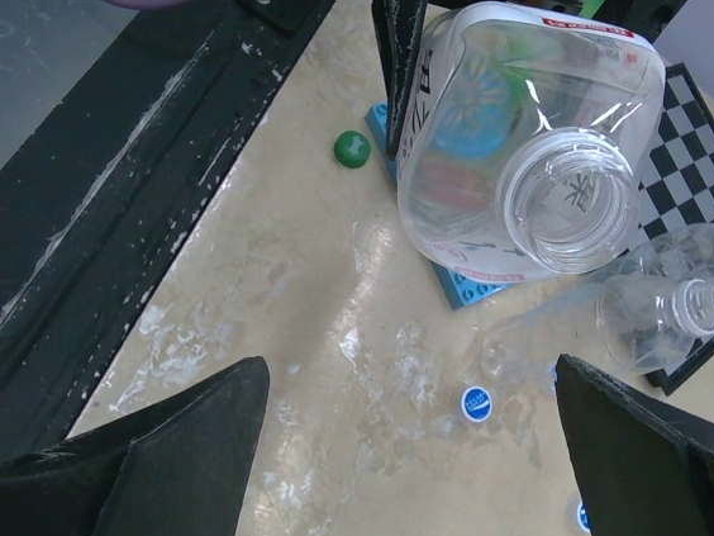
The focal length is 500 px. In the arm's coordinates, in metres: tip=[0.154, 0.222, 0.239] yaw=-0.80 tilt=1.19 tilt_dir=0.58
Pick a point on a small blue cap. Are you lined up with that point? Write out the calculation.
Small blue cap: at (476, 402)
Spot straight below the gripper: (278, 414)
Error right in the picture: about 0.154 m
Error up in the picture: about 0.014 m
Picture right, in the arm's axes = (cos(yaw), sin(yaw)) = (cos(-0.80), sin(-0.80)) = (0.697, -0.717)
Picture up, in the arm's axes = (-sin(yaw), cos(yaw)) = (0.717, 0.697)
Move = error right * picture right + error up * picture up = 0.154 * (0.697, -0.717) + 0.014 * (0.717, 0.697) = (0.117, -0.101) m
New position = tip + move = (0.154, 0.222) + (0.117, -0.101) = (0.271, 0.121) m
Distance to move = sqrt(0.117^2 + (-0.101)^2) = 0.155 m
Lined up (within 0.02 m)? 0.155 >= 0.02, so no
